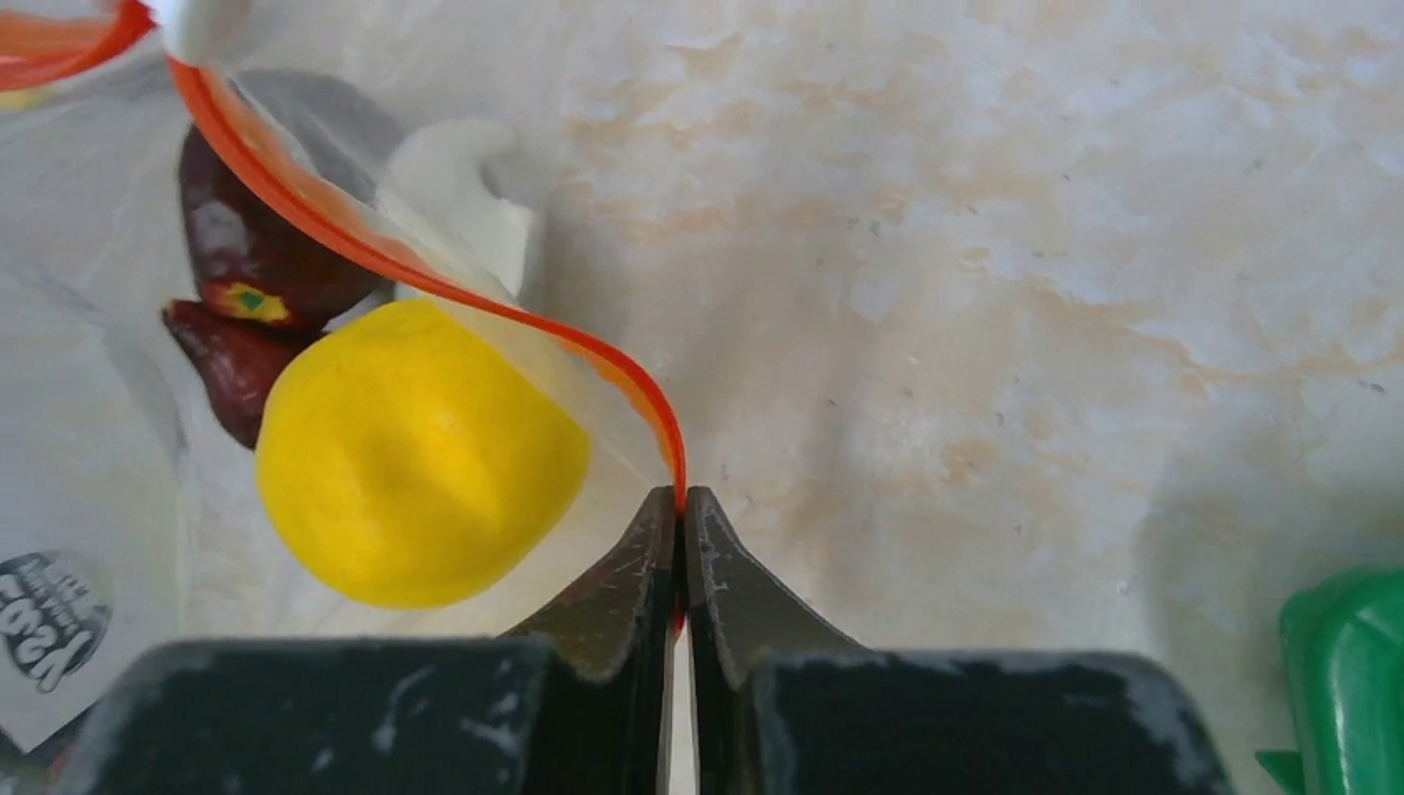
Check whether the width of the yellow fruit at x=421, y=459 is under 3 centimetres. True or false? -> false
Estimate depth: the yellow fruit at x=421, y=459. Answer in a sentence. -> The yellow fruit at x=421, y=459 sits about 16.0 centimetres away.
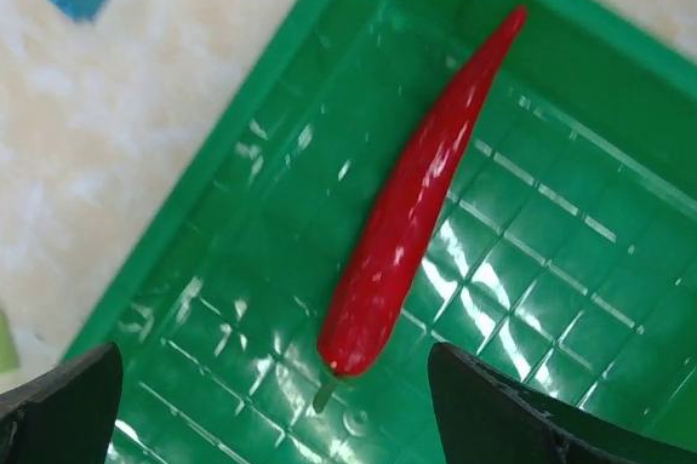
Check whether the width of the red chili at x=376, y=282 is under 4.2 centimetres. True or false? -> true
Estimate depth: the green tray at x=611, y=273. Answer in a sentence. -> The green tray at x=611, y=273 sits about 24.3 centimetres away.
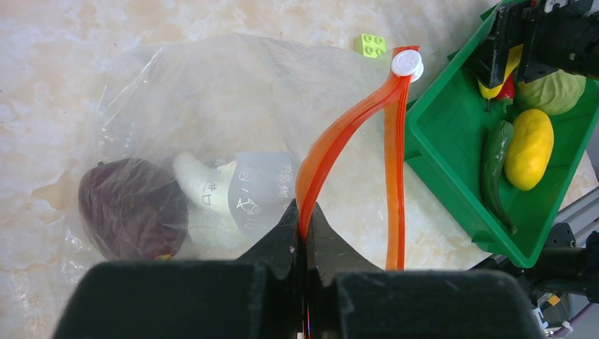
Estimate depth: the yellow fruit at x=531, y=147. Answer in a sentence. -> The yellow fruit at x=531, y=147 sits about 42.5 centimetres away.
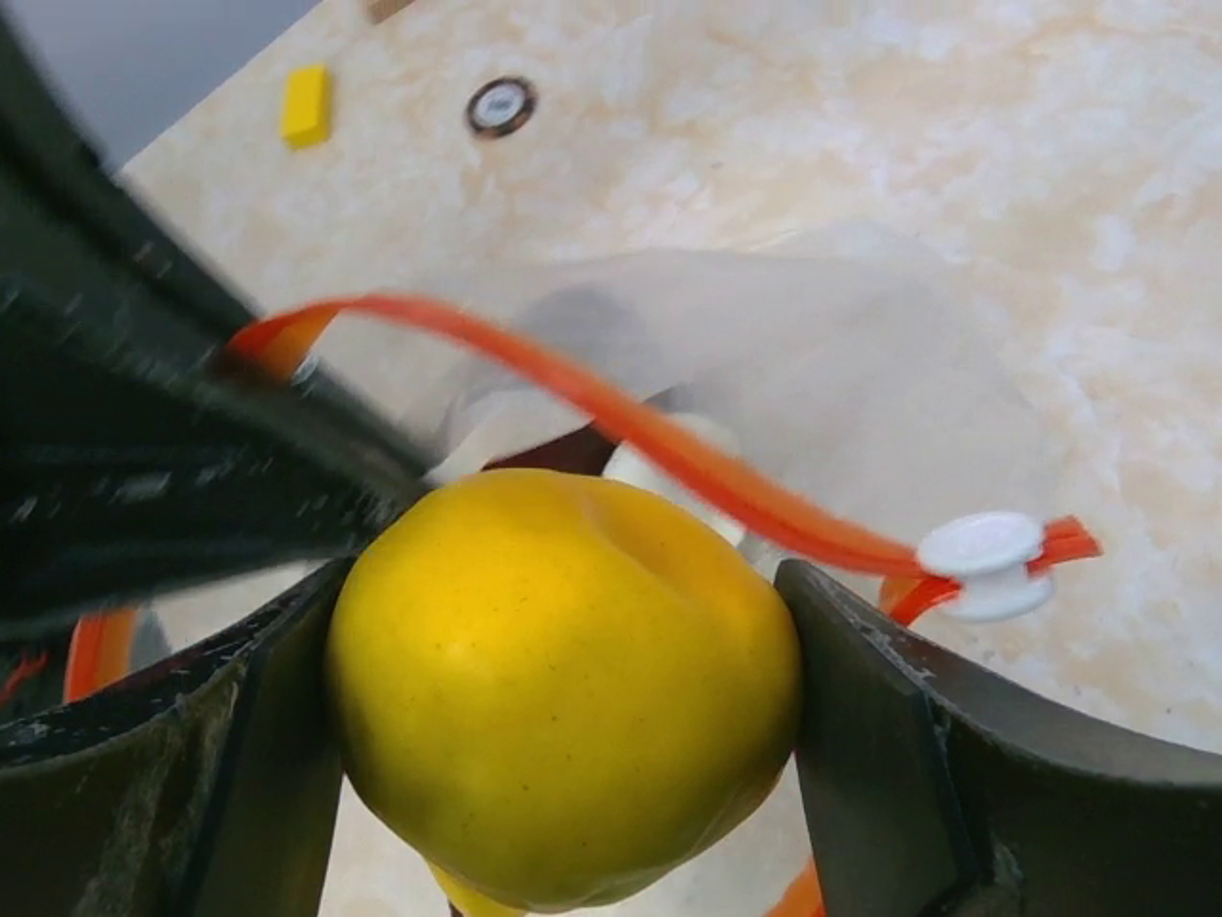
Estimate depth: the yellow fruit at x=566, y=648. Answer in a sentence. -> The yellow fruit at x=566, y=648 sits about 10.1 centimetres away.
